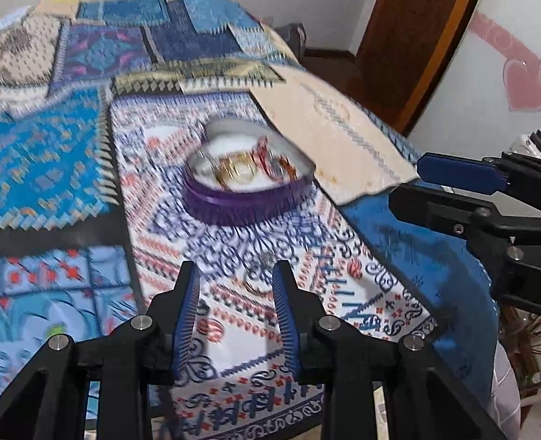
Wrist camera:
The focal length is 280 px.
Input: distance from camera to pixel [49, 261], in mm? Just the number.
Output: 144
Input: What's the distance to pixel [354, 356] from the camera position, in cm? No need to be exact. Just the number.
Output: 7
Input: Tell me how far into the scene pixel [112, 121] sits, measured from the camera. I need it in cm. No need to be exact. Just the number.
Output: 23
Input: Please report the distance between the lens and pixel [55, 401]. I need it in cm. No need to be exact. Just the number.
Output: 4
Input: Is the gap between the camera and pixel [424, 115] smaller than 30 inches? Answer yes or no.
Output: No
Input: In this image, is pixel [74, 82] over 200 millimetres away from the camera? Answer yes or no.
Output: Yes
